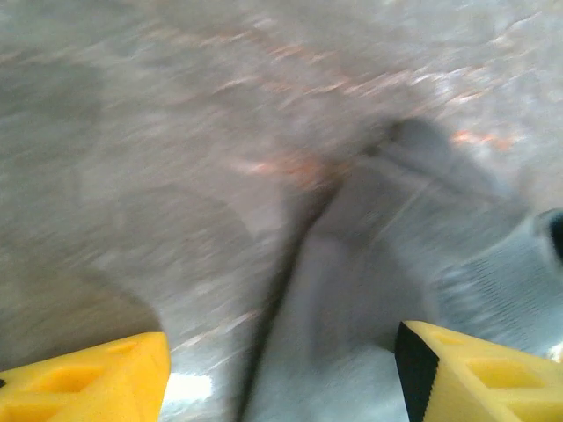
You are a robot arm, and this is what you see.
The distance from the camera to point x=216, y=336 comes out to 4 in.
Comparing point x=319, y=202 with point x=453, y=367, the object at greater depth is point x=319, y=202.
Of point x=59, y=335 and point x=279, y=320, the more distant from the viewpoint is point x=279, y=320.
